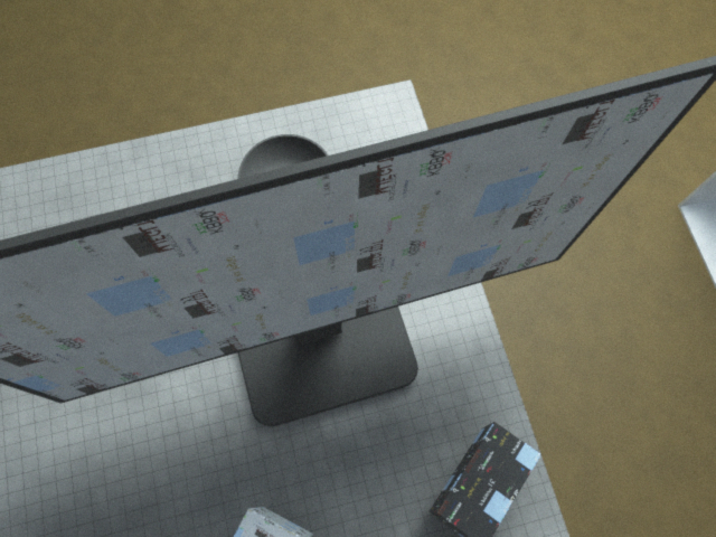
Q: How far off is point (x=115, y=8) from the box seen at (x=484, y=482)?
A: approx. 191.1 centimeters
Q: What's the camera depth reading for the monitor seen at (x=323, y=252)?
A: approx. 52.3 centimeters
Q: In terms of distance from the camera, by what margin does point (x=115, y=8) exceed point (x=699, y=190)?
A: approx. 31.7 centimeters
